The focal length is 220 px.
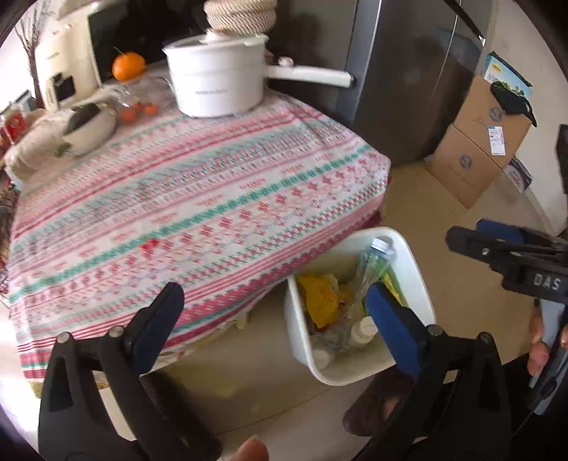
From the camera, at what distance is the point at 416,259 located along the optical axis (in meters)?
0.63

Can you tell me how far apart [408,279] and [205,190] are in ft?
1.24

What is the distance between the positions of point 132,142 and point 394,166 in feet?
3.11

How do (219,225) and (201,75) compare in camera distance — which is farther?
(201,75)

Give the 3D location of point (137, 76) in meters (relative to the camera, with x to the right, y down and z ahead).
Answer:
(-0.327, -0.353, 0.352)

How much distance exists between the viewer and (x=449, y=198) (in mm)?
826

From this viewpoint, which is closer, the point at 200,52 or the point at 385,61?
the point at 200,52

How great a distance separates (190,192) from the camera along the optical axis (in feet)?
1.04

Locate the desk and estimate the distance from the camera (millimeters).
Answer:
[199, 199], 309 millimeters

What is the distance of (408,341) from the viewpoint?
0.07m

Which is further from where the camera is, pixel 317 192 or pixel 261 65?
pixel 261 65

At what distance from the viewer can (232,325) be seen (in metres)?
0.49

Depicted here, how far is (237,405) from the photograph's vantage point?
14.67 inches

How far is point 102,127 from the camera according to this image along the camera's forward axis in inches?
14.45

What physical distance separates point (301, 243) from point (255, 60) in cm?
38.2

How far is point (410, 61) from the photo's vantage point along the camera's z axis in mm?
388

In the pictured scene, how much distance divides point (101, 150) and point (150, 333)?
1.715 feet

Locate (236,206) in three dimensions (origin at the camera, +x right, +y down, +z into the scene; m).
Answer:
(-0.054, -0.024, 0.303)
